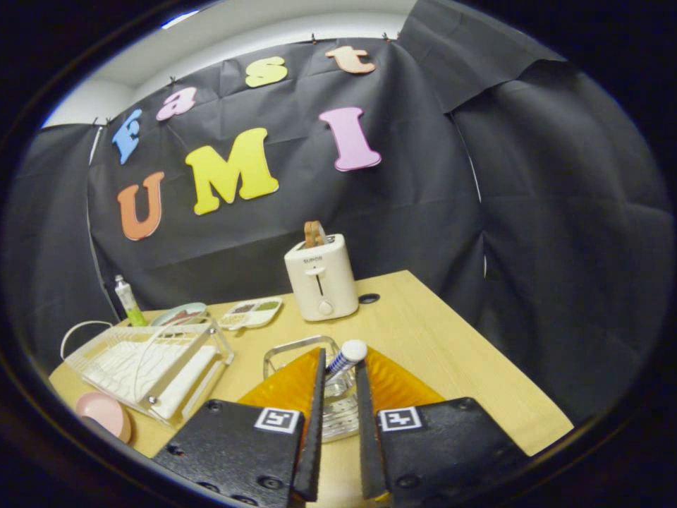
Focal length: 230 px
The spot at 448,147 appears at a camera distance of 27.7 in.
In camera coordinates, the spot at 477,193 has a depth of 28.8 in.
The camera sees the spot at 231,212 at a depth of 29.2 in.
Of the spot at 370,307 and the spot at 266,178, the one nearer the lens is the spot at 370,307.
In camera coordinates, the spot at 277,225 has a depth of 29.9 in.
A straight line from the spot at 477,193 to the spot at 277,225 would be 30.1 in long.
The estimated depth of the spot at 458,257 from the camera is 31.1 in.
